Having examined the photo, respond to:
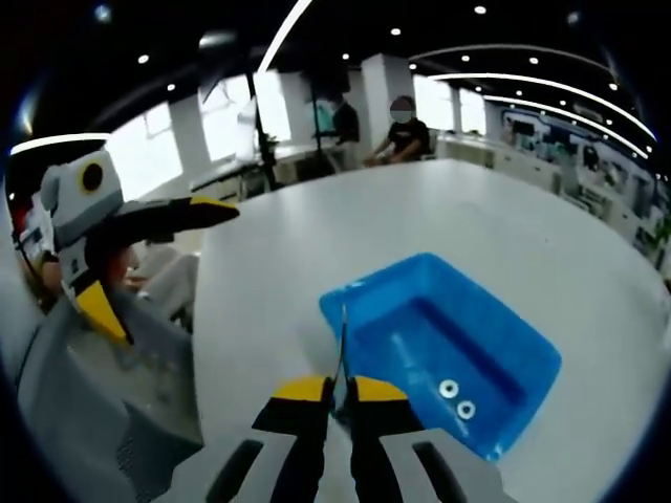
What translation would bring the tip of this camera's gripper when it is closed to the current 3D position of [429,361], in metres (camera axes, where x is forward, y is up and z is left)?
(0.044, -0.019, -0.075)

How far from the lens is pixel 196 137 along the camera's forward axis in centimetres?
268.6

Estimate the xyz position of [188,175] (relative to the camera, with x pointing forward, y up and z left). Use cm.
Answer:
(294.8, 159.9, 259.0)

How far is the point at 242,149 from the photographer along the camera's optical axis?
73.7 centimetres

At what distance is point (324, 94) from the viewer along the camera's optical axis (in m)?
1.350

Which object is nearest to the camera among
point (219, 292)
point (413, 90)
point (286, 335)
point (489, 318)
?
point (489, 318)

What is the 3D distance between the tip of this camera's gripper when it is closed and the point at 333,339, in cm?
8.2

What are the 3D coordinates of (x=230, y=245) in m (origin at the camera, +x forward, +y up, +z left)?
(0.406, 0.044, 0.216)

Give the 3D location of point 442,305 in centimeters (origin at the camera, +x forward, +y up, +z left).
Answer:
(20.4, -3.8, -10.6)

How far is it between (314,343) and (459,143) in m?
3.130

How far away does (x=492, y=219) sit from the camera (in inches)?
14.77

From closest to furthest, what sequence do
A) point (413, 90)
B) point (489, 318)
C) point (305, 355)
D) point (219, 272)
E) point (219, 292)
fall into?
1. point (489, 318)
2. point (305, 355)
3. point (219, 292)
4. point (219, 272)
5. point (413, 90)

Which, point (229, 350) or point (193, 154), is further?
point (193, 154)

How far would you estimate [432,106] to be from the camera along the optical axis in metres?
3.432

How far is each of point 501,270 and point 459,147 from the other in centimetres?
294.5

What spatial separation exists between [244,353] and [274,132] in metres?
3.987

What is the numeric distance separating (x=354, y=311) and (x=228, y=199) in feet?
12.733

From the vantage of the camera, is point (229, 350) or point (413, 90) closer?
point (229, 350)

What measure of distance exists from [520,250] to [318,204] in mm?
445

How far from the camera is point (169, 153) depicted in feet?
8.466

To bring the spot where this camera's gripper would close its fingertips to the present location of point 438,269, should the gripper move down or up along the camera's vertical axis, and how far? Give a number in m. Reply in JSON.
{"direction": "up", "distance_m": 0.060}

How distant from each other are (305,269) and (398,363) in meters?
0.182

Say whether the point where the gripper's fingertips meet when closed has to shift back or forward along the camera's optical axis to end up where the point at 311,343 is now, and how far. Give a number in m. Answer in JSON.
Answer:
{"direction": "forward", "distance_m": 0.080}

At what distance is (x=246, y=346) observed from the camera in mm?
208

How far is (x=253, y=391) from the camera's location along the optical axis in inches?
6.49

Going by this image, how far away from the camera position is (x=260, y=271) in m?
0.316

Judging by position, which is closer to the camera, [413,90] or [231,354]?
[231,354]
